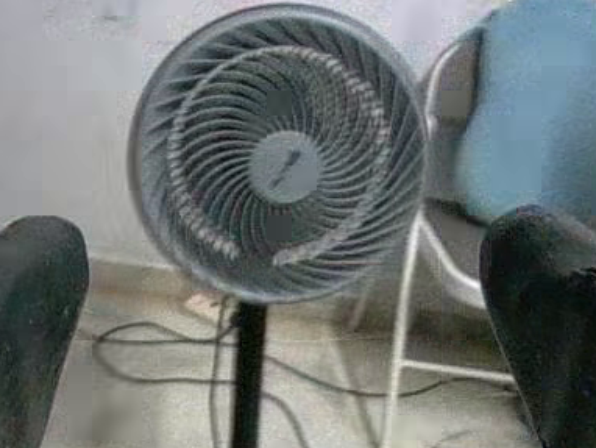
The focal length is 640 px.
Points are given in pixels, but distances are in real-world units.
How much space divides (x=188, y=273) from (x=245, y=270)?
5.1 centimetres

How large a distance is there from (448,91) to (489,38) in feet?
0.371

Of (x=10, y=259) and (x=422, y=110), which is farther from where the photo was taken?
(x=422, y=110)

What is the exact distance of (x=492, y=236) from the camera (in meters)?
0.103

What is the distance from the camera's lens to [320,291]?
56.6cm

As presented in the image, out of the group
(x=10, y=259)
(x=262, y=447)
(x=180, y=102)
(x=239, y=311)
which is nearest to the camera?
(x=10, y=259)

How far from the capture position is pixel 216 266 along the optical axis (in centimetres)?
55.2

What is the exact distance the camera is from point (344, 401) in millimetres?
1207

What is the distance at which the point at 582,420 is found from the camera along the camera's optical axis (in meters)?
0.077

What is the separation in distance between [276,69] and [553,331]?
464mm

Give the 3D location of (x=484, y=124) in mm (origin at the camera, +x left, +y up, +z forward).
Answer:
(-326, 175, 1143)

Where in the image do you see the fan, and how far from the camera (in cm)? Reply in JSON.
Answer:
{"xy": [278, 153], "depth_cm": 52.9}

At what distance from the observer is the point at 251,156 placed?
529mm

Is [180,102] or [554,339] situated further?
[180,102]

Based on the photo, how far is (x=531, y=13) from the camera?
45.13 inches

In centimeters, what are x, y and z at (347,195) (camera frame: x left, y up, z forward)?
(-4.2, 2.4, 56.0)

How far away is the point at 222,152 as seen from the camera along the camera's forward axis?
53.2 centimetres

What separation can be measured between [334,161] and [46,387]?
474 millimetres
